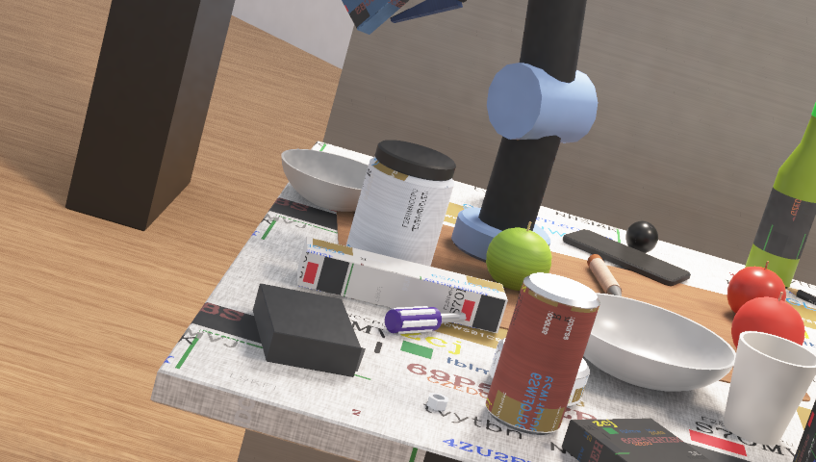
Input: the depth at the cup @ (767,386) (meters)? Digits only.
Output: 1.50
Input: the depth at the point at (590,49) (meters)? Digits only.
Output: 2.30
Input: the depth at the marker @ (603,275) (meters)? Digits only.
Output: 1.85
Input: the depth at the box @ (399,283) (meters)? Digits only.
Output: 1.59
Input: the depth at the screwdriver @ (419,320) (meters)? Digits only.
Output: 1.54
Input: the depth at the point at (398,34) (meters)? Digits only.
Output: 2.32
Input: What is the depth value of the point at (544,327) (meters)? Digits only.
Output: 1.36
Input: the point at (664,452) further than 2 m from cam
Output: no
